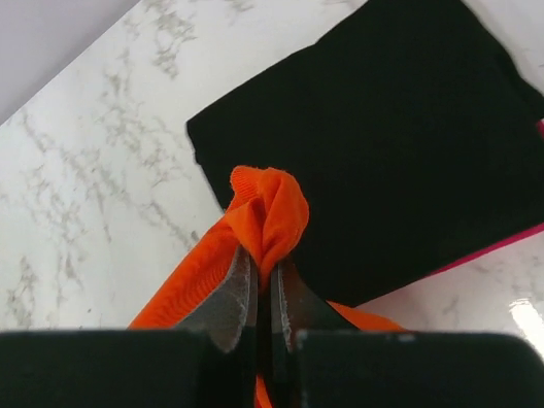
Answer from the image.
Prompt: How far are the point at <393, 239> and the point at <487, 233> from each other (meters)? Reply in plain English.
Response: 0.057 m

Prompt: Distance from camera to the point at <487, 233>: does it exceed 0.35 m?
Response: no

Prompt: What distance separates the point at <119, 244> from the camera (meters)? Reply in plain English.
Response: It's roughly 0.452 m from the lens.

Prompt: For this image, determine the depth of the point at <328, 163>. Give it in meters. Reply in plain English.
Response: Approximately 0.296 m.

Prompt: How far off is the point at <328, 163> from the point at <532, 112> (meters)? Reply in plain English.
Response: Roughly 0.133 m in a straight line.

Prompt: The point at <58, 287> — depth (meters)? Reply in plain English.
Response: I'd estimate 0.486 m.

